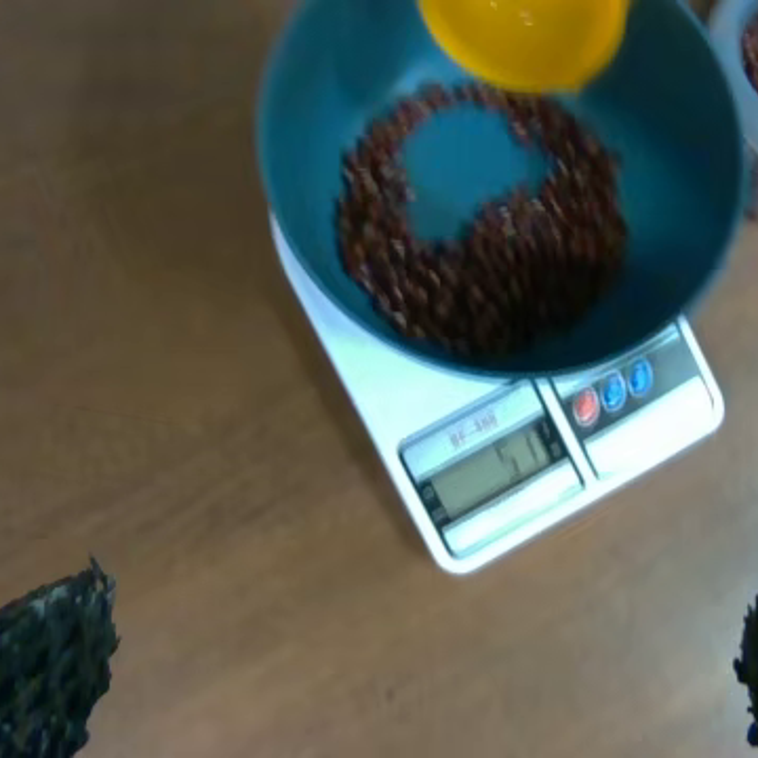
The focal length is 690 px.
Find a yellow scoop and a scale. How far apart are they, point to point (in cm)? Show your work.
Yellow scoop: pixel (535, 45), depth ~ 22.5 cm
Scale: pixel (508, 451), depth ~ 29.9 cm
Difference in the image plane ~ 14.2 cm
Depth difference = 29.9 - 22.5 = 7.4 cm
Straight-line distance = sqrt(difference in the image plane**2 + depth difference**2) = sqrt(14.2**2 + 7.4**2) = 16.0 cm
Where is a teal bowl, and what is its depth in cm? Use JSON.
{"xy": [358, 55], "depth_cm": 26.5}
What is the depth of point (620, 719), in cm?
30.7
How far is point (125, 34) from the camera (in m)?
0.324
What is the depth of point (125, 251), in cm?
30.9
